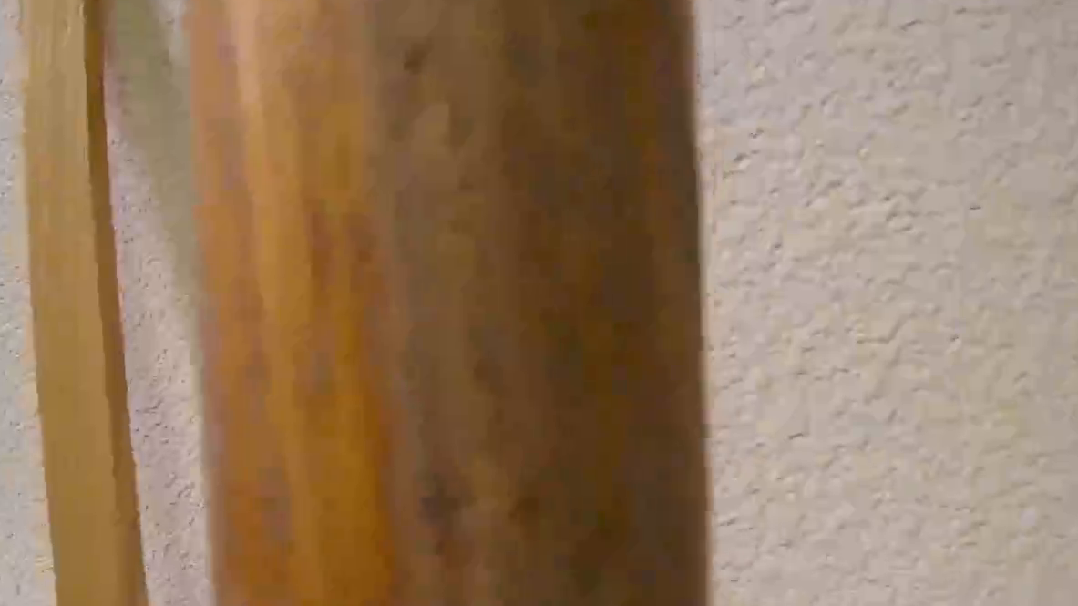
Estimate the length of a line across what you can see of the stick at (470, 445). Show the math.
Actual size ≈ 3.7 cm
Endpoints: (212, 455), (702, 437)
Apparent size = √((702 - 212)² + (455 - 437)²) = 490 px
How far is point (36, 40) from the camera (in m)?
0.242
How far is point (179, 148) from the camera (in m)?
0.264
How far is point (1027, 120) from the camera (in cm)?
18.0
